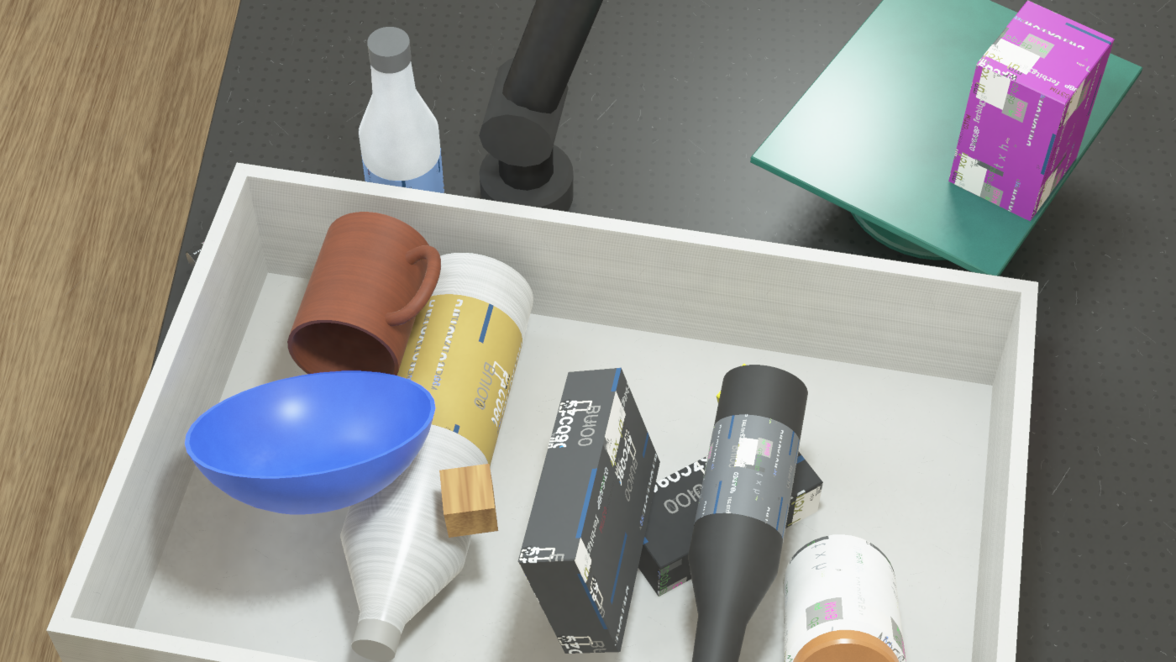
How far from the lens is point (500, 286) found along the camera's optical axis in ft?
4.527

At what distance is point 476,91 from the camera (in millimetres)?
1614

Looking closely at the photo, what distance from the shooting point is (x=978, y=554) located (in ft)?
4.390

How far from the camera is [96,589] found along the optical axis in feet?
3.982

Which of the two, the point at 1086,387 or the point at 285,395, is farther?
the point at 1086,387

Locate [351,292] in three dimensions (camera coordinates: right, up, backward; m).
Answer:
(-0.166, 0.027, -1.307)

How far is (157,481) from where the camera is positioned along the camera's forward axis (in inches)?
51.24

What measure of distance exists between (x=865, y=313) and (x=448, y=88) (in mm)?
446

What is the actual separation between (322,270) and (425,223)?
0.342ft

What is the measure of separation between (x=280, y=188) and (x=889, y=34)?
510mm

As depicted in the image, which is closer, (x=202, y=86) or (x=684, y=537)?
(x=684, y=537)

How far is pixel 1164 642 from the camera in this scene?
1300 millimetres

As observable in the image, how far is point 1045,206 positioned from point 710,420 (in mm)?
302

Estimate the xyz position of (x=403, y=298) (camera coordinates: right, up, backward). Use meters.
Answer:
(-0.132, 0.023, -1.330)

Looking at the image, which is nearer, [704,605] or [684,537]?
[704,605]

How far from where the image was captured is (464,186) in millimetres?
1549

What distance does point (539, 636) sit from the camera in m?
1.298
